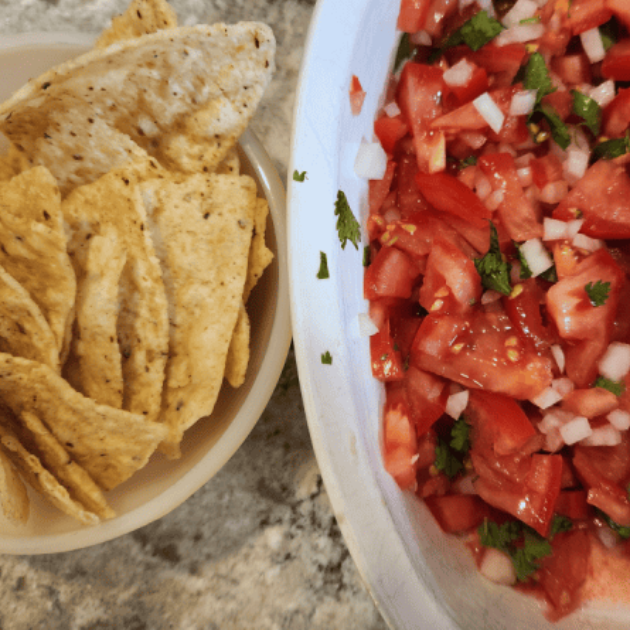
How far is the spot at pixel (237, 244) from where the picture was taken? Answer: It's roughly 16.5 cm from the lens.
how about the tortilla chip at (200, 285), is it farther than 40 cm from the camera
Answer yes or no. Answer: No.
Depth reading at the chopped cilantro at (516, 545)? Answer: It's about 16.5 cm away.
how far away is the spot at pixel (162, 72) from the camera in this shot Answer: I'd say 16.0 cm.
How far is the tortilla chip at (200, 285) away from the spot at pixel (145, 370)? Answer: Straight line: 2.3 cm.
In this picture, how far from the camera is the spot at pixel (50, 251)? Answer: It's 15.5 cm away.
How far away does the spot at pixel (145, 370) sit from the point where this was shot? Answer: Roughly 16.3 cm from the viewpoint.
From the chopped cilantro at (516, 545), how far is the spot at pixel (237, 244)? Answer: roughly 9.7 cm
